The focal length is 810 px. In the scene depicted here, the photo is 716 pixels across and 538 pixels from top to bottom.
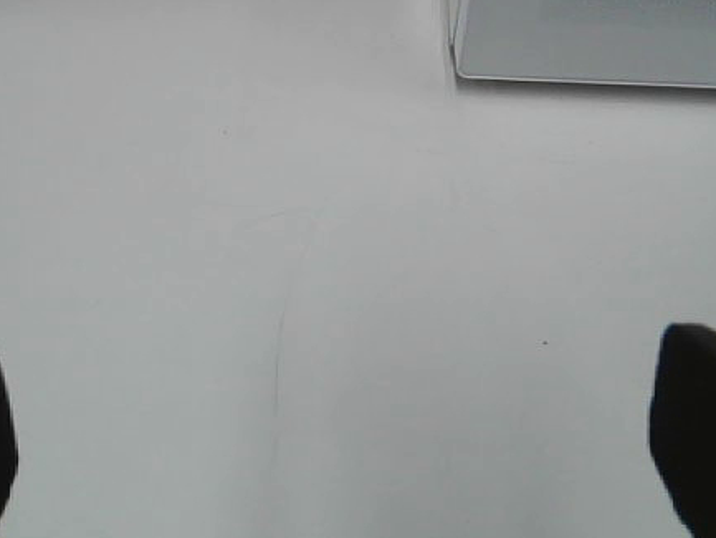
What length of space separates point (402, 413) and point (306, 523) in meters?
0.068

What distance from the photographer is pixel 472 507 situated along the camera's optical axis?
0.369 meters

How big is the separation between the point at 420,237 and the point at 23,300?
0.215 meters

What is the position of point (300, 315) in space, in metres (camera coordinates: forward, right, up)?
(0.425, -0.030, -0.024)

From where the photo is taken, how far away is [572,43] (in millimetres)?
488

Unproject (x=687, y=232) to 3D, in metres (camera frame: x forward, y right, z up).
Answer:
(0.462, 0.183, 0.021)

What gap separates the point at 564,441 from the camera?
0.389 metres

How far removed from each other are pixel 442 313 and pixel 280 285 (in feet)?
0.285

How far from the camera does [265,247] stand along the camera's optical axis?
45.0 centimetres

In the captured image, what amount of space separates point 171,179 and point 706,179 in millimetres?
315

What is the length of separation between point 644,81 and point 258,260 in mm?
267

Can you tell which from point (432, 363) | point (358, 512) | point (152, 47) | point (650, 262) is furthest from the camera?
point (152, 47)

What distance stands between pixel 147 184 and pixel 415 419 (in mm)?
210

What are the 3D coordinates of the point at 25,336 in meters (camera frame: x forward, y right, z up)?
(0.413, -0.168, -0.034)

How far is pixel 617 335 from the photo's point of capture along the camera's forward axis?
423 millimetres

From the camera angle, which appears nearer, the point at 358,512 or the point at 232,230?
the point at 358,512

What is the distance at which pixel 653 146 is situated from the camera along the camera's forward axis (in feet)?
1.641

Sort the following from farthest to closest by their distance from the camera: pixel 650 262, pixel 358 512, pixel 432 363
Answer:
1. pixel 650 262
2. pixel 432 363
3. pixel 358 512

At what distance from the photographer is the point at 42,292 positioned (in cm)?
42.8

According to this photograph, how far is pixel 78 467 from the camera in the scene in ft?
1.227

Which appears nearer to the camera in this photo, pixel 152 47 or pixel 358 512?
pixel 358 512

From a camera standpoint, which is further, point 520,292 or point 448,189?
point 448,189

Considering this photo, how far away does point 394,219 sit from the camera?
1.522ft
